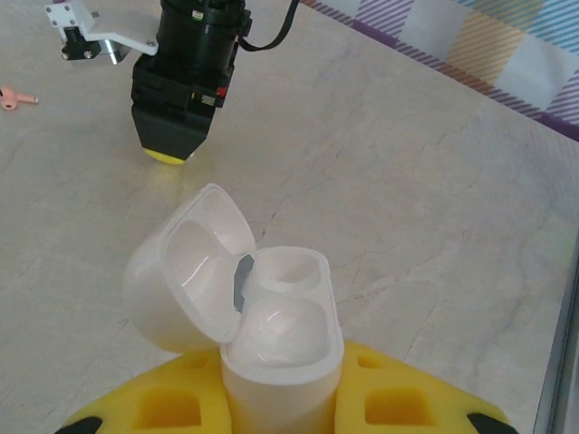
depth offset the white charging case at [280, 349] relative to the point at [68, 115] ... -32.2 cm
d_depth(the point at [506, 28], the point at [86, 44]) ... 32.4 cm
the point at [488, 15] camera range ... 63.3 cm
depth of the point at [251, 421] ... 6.6 cm
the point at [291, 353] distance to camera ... 7.0 cm
